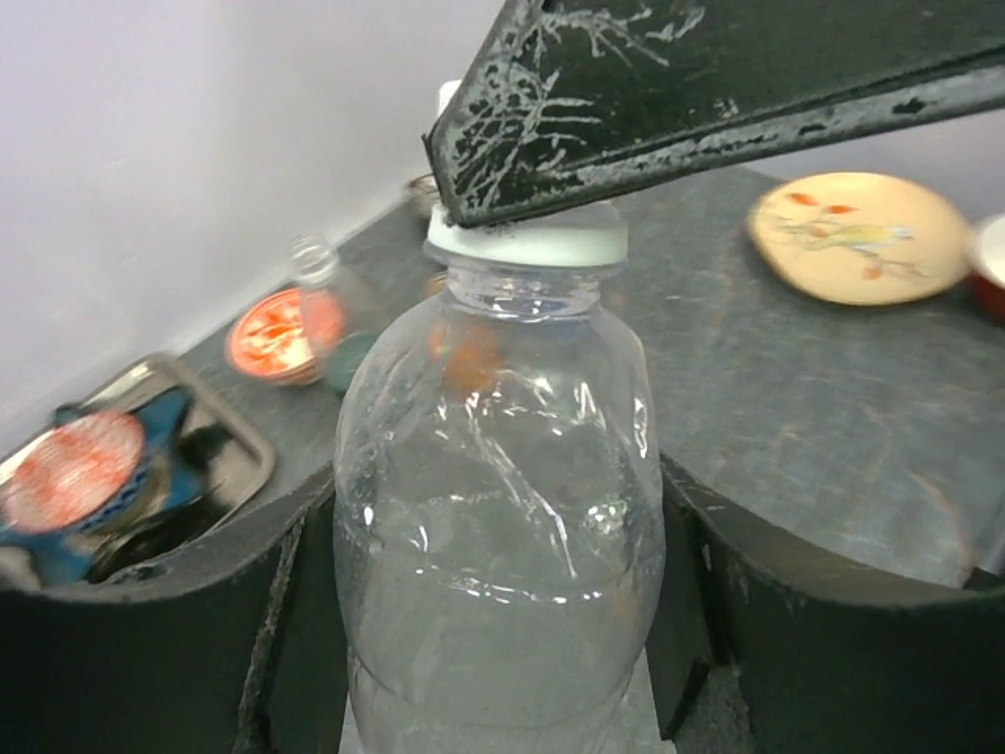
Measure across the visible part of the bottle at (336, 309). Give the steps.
True size: about 5.5 cm
Edges: (303, 322), (374, 295)
Size in pixels = sqrt((374 - 303)^2 + (322 - 295)^2) = 76 px
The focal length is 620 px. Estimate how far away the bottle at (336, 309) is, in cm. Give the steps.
Depth = focal length * true size / size in pixels = 620 * 5.5 / 76 = 44.9 cm
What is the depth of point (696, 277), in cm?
64.4
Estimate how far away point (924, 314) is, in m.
0.569
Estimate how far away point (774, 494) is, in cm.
48.6
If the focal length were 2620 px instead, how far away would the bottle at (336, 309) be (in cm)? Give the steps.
Depth = focal length * true size / size in pixels = 2620 * 5.5 / 76 = 189.6 cm
